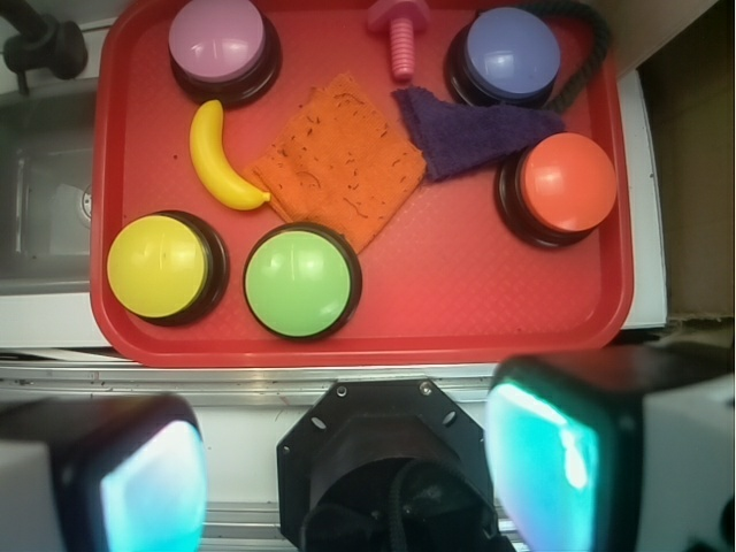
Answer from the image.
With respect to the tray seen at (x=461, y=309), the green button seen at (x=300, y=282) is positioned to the left in the frame.
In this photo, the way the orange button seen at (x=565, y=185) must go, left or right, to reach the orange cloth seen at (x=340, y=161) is left.
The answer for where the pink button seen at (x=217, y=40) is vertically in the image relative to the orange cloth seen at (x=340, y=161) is up.
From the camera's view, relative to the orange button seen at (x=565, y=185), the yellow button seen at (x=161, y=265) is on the left.
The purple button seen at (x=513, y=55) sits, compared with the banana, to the right in the photo.
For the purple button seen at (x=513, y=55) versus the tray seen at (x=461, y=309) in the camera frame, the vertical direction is up.
